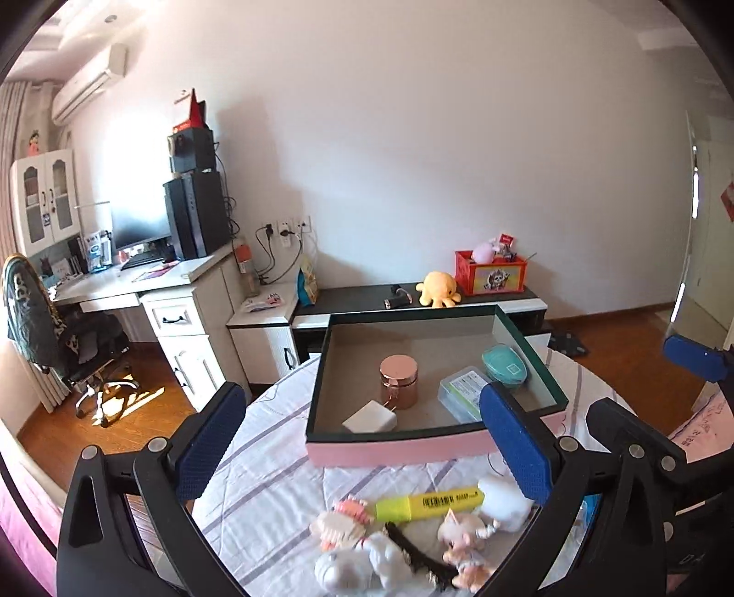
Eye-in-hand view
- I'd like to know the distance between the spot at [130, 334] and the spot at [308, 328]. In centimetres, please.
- Somewhere around 172.2cm.
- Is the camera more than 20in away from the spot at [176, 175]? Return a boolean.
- true
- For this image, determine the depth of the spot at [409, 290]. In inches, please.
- It's about 54.8in away.
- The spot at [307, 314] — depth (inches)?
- I'd estimate 49.4in.
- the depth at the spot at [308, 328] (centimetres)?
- 116.7cm from the camera.
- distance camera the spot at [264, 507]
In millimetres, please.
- Its depth is about 214mm.
